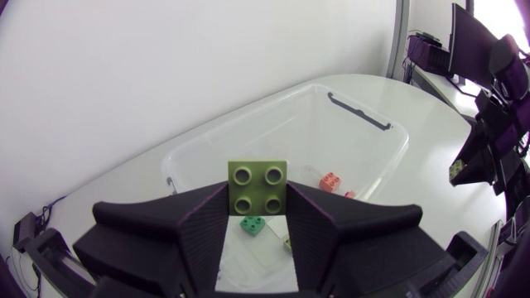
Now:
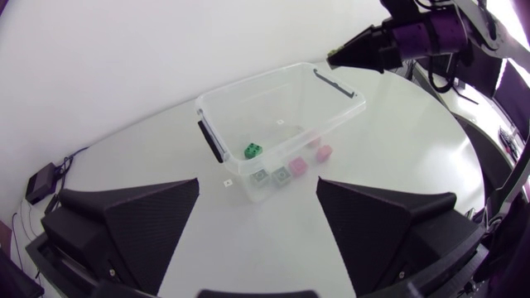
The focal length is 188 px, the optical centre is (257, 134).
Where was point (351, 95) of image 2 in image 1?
[385, 127]
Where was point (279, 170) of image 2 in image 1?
hidden
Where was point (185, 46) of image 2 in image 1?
[156, 73]
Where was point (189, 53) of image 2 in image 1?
[162, 81]
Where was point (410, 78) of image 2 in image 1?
[408, 81]
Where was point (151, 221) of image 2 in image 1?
on the gripper
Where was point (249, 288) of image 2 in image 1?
out of view
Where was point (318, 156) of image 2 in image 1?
hidden
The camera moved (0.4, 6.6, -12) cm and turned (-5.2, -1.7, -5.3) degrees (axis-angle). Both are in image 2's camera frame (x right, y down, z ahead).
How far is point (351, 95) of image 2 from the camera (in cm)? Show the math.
In image 1: (385, 127)
Lens distortion: too large to triangulate
Depth by eye ≈ 34.1 cm
